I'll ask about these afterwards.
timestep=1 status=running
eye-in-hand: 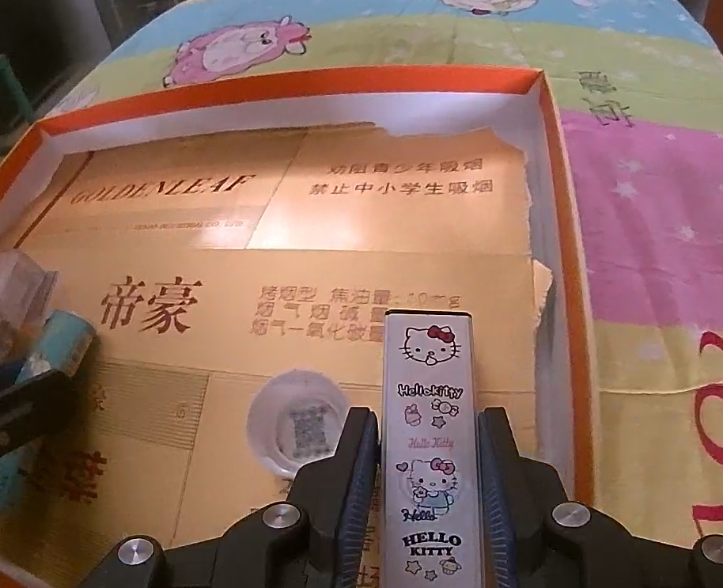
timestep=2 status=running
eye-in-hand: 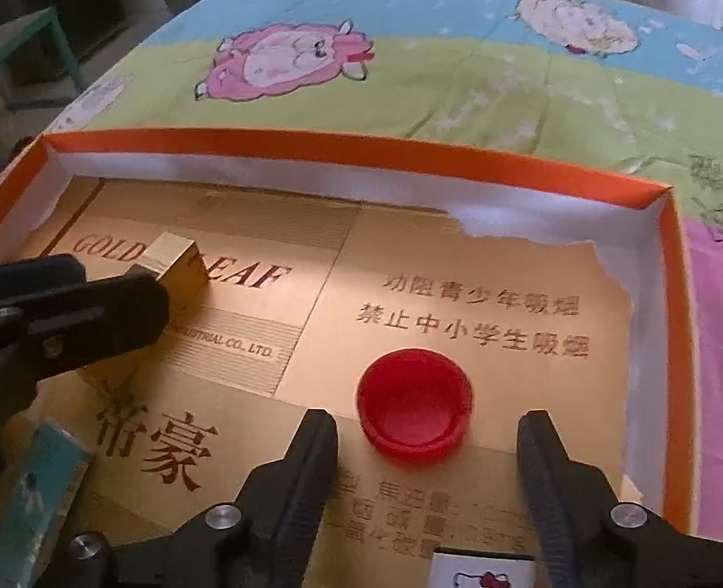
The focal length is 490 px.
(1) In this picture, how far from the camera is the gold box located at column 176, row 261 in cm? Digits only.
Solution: 16.0
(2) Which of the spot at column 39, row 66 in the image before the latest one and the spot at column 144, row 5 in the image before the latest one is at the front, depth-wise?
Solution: spot at column 144, row 5 in the image before the latest one
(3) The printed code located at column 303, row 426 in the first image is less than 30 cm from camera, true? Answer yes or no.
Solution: Yes.
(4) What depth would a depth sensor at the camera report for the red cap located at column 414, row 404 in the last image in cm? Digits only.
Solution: 13.1
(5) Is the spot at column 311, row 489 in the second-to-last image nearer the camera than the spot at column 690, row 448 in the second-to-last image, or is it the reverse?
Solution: spot at column 311, row 489 in the second-to-last image
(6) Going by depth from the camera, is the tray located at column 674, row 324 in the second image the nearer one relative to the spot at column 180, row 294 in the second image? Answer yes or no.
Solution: Yes.
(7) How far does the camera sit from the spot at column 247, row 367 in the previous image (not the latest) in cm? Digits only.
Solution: 15.3
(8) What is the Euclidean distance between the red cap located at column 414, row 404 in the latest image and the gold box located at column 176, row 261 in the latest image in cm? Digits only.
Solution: 9.3
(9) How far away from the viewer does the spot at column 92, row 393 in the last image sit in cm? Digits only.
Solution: 15.2
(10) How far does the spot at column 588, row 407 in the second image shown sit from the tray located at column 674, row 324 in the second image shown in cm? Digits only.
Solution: 3.4
